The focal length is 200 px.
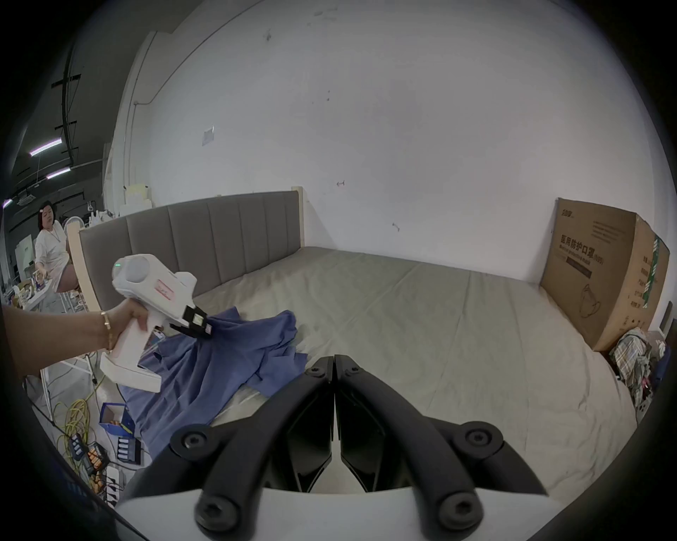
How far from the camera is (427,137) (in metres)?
0.815

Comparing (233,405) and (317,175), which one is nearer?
(233,405)

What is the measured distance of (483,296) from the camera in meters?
0.745

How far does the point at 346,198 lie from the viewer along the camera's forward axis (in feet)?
3.679

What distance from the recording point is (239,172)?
1.388 m

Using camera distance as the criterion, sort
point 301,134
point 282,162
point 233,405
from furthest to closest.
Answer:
point 282,162 → point 301,134 → point 233,405

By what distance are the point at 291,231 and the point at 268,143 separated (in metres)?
0.735

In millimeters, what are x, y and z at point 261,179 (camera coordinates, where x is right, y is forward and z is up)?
(-582, 1335, 687)

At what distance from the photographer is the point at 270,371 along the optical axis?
382 millimetres

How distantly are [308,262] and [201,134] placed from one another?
5.971ft

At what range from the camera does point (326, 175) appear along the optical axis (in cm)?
112.6

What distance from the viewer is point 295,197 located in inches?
43.79

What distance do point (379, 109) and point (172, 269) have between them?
1232 millimetres

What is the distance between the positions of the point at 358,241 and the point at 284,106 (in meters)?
1.104

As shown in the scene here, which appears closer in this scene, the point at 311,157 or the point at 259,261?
the point at 259,261

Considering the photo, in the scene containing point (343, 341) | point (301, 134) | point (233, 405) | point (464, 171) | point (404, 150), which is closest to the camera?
point (233, 405)

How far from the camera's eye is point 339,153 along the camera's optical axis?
3.432 ft

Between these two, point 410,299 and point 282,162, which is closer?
point 410,299

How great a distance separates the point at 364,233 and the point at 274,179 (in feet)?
2.470

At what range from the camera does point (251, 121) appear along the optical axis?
1.187 metres

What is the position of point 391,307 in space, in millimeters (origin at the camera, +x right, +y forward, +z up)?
(187, 680, -127)

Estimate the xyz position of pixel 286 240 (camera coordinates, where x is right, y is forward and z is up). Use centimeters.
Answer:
(-29.7, 110.3, 17.3)

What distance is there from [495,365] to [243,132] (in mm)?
2002
